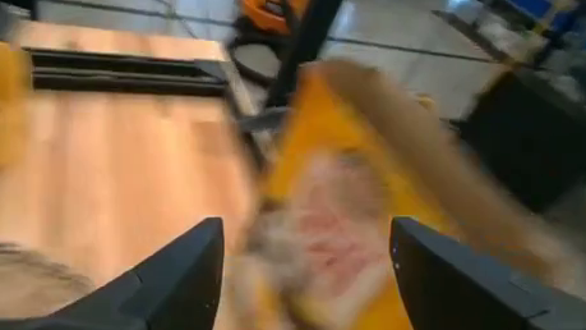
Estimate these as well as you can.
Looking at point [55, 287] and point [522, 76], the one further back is point [522, 76].
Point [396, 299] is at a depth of 22 centimeters.
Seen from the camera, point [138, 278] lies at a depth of 7 centimeters.
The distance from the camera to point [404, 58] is 335 centimeters.
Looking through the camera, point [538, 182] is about 213 centimeters away.
